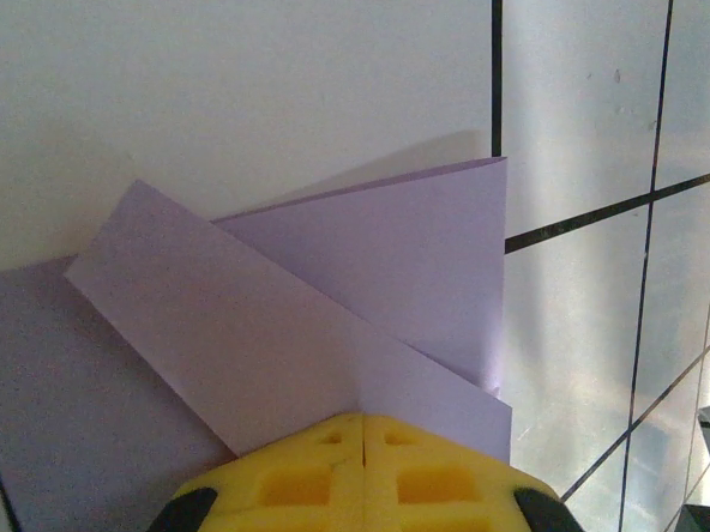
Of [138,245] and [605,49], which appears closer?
[138,245]

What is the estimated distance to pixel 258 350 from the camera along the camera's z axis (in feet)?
0.246

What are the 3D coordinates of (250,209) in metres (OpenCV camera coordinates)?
(-0.016, -0.009, 0.072)

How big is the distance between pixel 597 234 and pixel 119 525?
0.485 feet

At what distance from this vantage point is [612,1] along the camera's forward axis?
13.4 centimetres

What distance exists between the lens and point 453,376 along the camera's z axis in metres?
0.112

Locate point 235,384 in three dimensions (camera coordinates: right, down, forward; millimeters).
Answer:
(-19, 18, 73)

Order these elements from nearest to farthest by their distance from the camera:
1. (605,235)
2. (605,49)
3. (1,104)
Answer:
(1,104)
(605,49)
(605,235)

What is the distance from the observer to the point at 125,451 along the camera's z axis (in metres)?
0.066

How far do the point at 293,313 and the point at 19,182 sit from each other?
0.041 m

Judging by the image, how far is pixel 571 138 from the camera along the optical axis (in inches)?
5.17

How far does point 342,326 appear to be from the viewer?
8.5cm

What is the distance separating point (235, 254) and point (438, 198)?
0.047 metres

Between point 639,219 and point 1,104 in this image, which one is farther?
point 639,219

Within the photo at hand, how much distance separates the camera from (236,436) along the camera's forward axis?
75 millimetres

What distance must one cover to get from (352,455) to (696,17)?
0.204m

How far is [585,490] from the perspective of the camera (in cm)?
18.2

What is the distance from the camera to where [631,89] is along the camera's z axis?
151mm

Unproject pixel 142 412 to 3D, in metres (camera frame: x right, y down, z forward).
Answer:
(-0.030, 0.021, 0.067)

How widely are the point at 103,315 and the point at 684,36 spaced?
0.687 ft

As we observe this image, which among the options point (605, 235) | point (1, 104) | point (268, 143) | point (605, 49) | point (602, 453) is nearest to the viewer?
point (1, 104)

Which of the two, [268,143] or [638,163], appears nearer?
[268,143]

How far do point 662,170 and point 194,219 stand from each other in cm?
18.3
